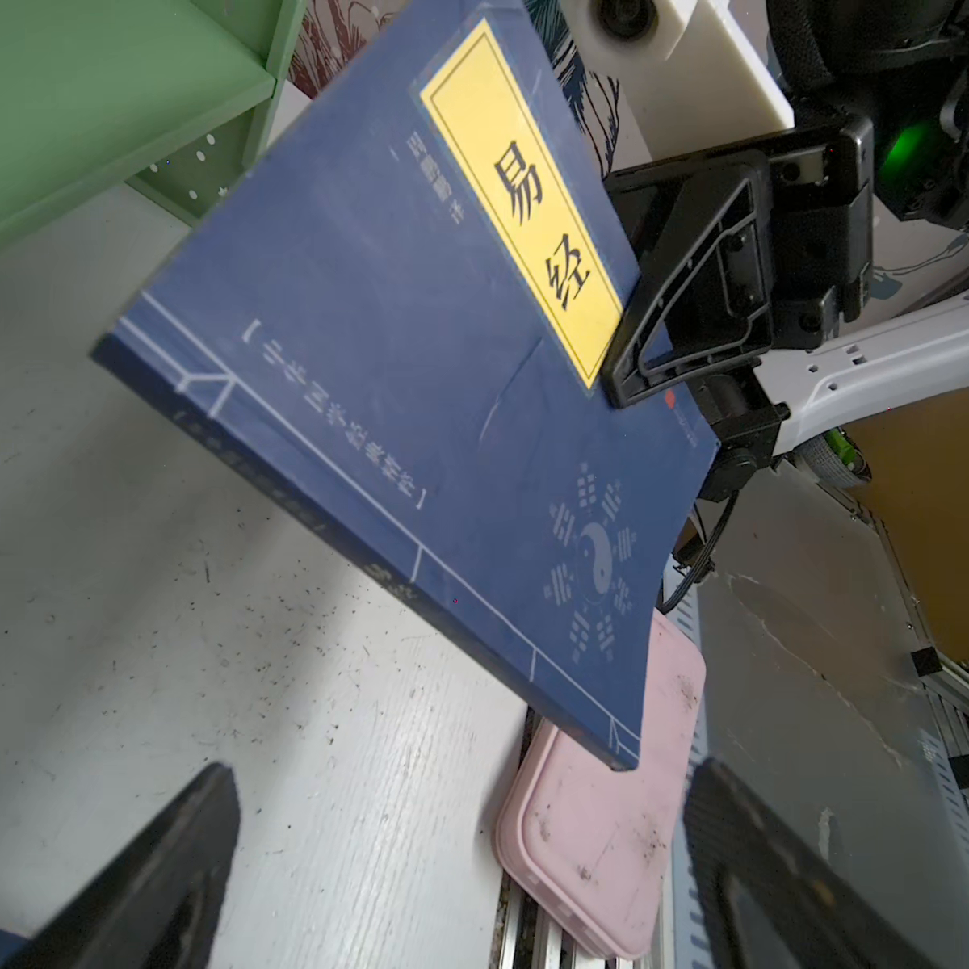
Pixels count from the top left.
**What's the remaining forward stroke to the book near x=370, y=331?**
51 mm.

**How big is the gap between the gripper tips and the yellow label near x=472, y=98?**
142 mm.

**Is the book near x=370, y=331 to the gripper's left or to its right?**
Left.

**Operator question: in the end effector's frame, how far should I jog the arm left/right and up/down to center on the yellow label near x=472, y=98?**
Right 5 mm, then up 104 mm.

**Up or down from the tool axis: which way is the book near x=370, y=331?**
Up.

